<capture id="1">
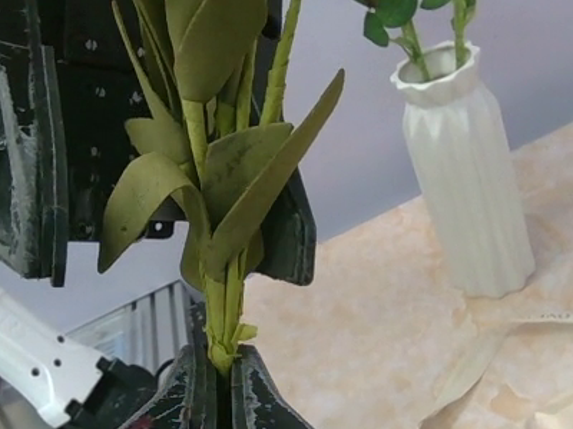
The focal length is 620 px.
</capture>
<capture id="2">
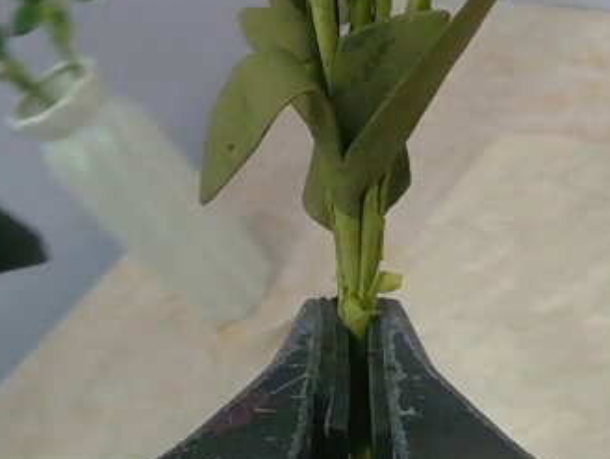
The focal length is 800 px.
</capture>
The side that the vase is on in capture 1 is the right.
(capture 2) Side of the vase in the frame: left.
